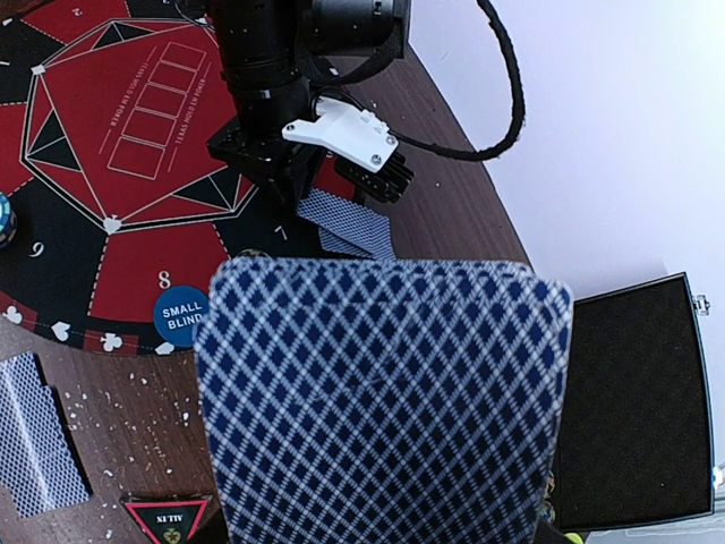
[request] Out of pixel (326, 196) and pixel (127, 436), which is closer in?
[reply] Pixel (127, 436).
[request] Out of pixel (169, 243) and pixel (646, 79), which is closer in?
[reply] Pixel (169, 243).
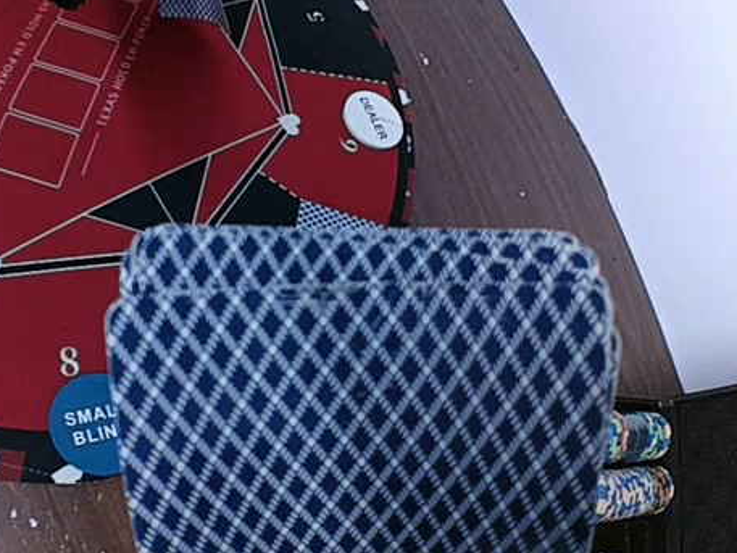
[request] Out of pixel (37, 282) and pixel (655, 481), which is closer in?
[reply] Pixel (37, 282).
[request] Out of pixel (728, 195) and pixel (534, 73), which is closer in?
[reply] Pixel (728, 195).
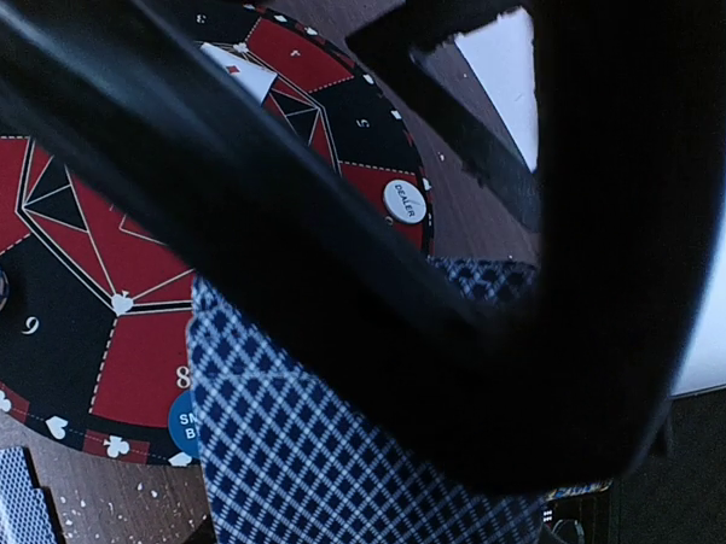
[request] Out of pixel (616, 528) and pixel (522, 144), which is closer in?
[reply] Pixel (616, 528).
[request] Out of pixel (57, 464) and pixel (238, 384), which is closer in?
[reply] Pixel (238, 384).
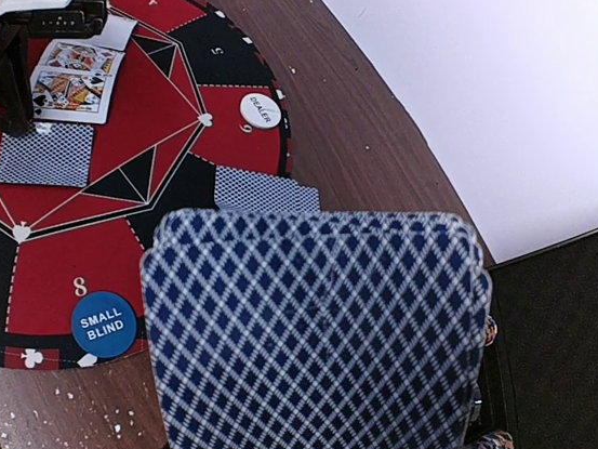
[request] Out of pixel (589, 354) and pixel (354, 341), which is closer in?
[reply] Pixel (354, 341).
